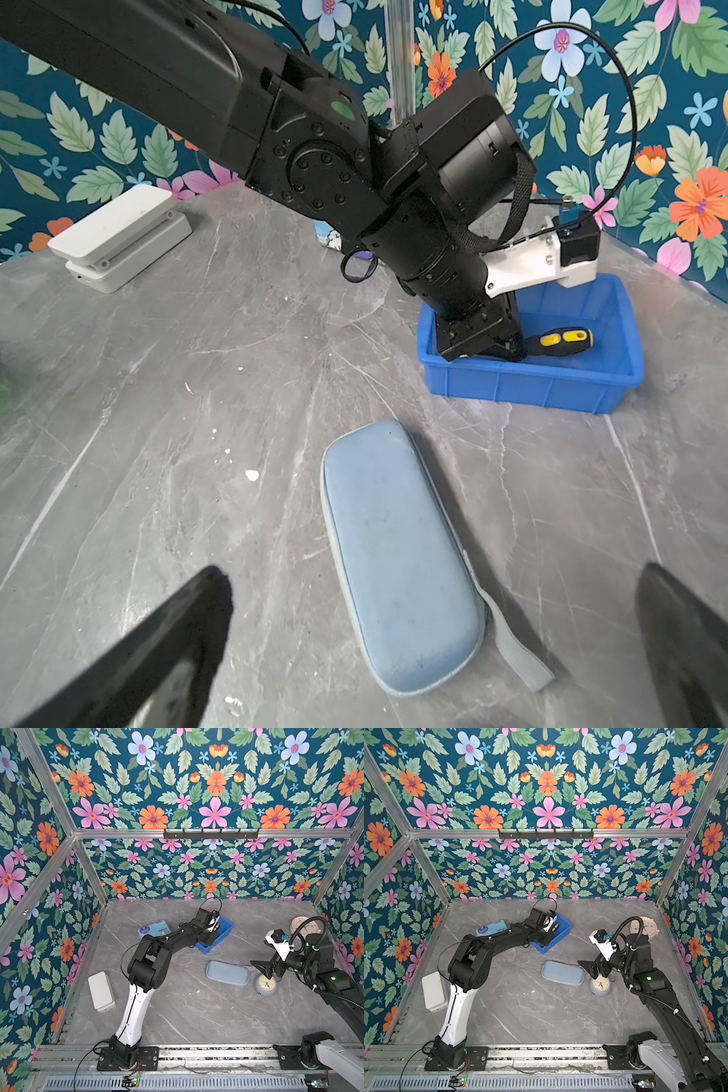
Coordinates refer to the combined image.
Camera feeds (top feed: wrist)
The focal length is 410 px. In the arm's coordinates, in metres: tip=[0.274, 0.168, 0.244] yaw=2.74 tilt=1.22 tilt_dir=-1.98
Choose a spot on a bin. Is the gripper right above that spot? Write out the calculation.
Bin: pixel (544, 384)
Where the gripper would land: (417, 690)
Error right in the image: about 0.118 m
Error up in the image: about 0.206 m
Image right, in the arm's axes = (cos(yaw), sin(yaw)) = (cos(2.74), sin(2.74)) = (-0.920, 0.391)
Image up, in the arm's axes = (-sin(yaw), cos(yaw)) = (-0.391, -0.920)
Move = error right * image right + error up * image up = 0.118 * (-0.920, 0.391) + 0.206 * (-0.391, -0.920) = (-0.189, -0.143) m
Target = tip + move = (0.274, 0.168) + (-0.189, -0.143) = (0.085, 0.025) m
Length of the move = sqrt((-0.189)^2 + (-0.143)^2) = 0.237 m
Lined up (within 0.02 m)? 0.237 >= 0.02, so no
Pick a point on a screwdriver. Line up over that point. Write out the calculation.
Screwdriver: pixel (563, 340)
Where the gripper would land: (417, 690)
Error right in the image: about 0.139 m
Error up in the image: about 0.243 m
Image right, in the arm's axes = (cos(yaw), sin(yaw)) = (cos(2.74), sin(2.74)) = (-0.920, 0.391)
Image up, in the arm's axes = (-sin(yaw), cos(yaw)) = (-0.391, -0.920)
Move = error right * image right + error up * image up = 0.139 * (-0.920, 0.391) + 0.243 * (-0.391, -0.920) = (-0.223, -0.169) m
Target = tip + move = (0.274, 0.168) + (-0.223, -0.169) = (0.051, -0.001) m
Length of the move = sqrt((-0.223)^2 + (-0.169)^2) = 0.280 m
Lined up to begin with (within 0.02 m)? 0.280 >= 0.02, so no
